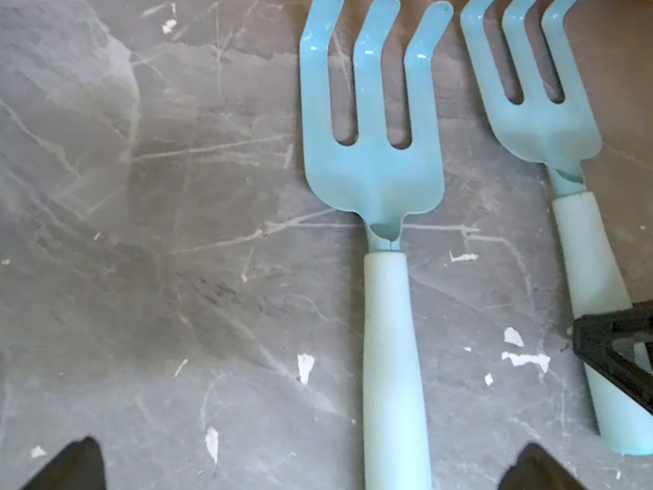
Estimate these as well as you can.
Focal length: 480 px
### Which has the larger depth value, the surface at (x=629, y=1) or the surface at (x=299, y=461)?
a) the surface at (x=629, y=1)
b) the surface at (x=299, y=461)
a

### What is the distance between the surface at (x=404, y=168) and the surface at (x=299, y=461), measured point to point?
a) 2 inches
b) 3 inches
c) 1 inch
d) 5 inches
d

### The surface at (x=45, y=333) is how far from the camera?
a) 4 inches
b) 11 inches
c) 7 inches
c

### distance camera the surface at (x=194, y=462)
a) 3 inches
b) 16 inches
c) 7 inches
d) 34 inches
c

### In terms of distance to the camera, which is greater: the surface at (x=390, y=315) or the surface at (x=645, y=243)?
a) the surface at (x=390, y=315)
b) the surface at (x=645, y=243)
b

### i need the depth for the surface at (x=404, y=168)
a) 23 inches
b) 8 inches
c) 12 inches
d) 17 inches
b

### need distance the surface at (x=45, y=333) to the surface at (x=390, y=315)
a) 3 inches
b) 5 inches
b

